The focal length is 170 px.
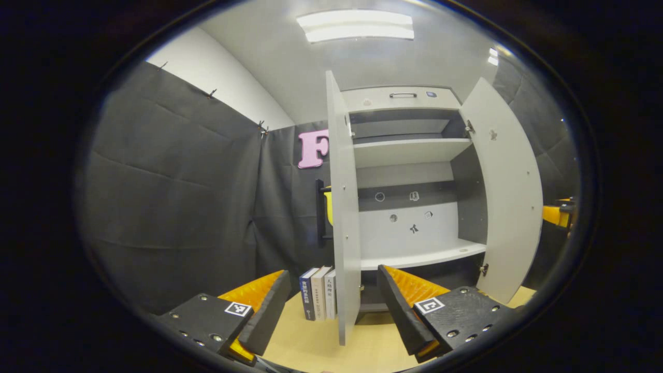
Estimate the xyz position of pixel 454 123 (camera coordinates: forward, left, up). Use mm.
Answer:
(457, -490, 291)

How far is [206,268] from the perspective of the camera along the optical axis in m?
0.637

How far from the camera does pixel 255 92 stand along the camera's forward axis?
1618mm

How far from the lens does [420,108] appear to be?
39.6 centimetres

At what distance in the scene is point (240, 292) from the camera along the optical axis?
8.0 centimetres

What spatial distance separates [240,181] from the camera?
1.033 m

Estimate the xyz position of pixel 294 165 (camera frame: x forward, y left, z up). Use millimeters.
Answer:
(1057, 217, 182)

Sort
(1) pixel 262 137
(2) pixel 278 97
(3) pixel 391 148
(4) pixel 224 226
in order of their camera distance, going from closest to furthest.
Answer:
(3) pixel 391 148
(4) pixel 224 226
(1) pixel 262 137
(2) pixel 278 97

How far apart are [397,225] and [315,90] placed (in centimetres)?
231.4

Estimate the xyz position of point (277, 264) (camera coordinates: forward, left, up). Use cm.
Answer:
(94.5, 32.8, -55.8)

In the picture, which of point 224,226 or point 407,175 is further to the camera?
point 224,226

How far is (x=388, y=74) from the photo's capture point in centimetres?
145.0

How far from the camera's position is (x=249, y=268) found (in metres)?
0.911

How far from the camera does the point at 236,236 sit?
0.910 m

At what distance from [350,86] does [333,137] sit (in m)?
0.388

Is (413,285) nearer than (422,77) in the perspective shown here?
Yes

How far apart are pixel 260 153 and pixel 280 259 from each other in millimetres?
856

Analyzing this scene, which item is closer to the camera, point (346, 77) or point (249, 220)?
point (249, 220)

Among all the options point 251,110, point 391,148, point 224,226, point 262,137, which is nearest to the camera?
point 391,148

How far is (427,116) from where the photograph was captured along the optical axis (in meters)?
0.449

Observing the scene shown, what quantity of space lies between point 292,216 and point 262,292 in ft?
3.030

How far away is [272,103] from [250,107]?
540 millimetres

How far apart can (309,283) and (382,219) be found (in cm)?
38.1
